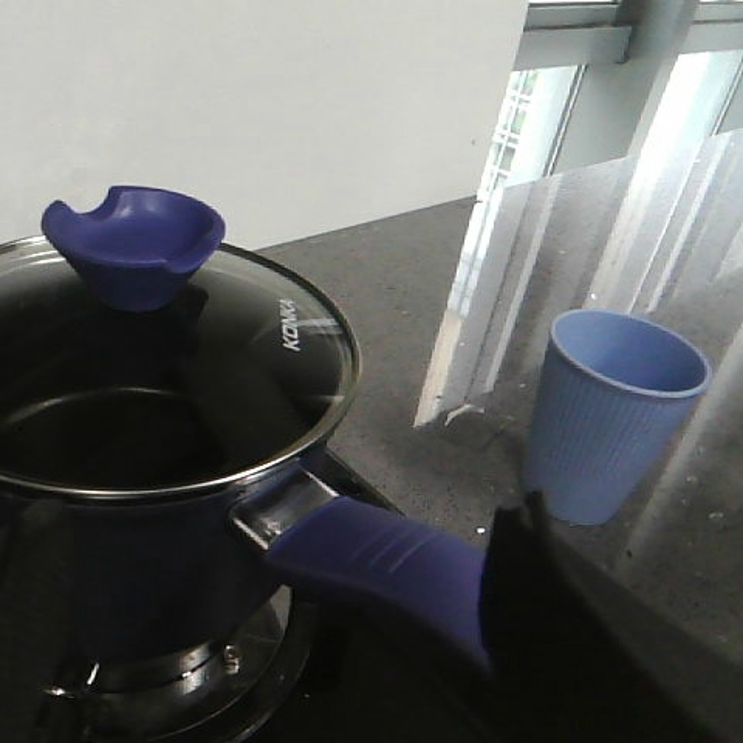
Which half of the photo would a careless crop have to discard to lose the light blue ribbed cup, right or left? Right
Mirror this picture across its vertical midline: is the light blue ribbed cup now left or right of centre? Left
